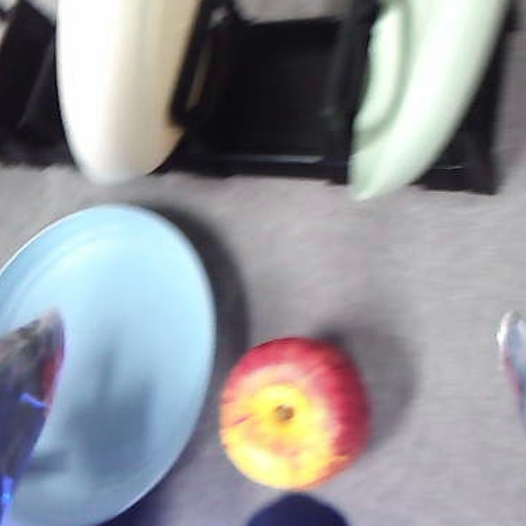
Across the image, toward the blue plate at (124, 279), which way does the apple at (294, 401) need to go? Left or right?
Left
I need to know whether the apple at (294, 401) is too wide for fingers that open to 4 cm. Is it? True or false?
True
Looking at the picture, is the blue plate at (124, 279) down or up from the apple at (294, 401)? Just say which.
Up
